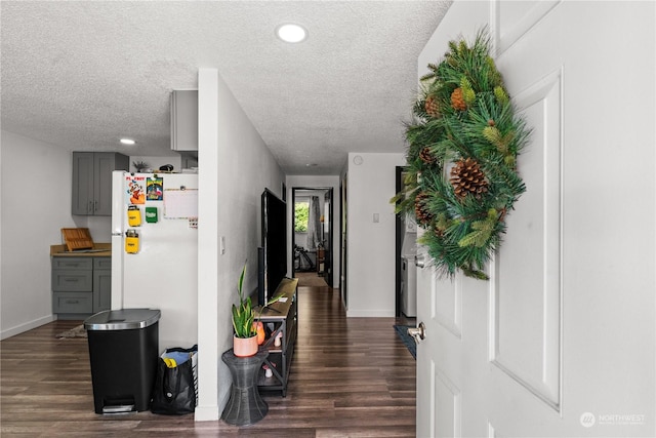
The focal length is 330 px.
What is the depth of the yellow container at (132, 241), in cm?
247.7
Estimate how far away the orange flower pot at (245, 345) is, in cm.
217.0
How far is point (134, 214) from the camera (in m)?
2.465
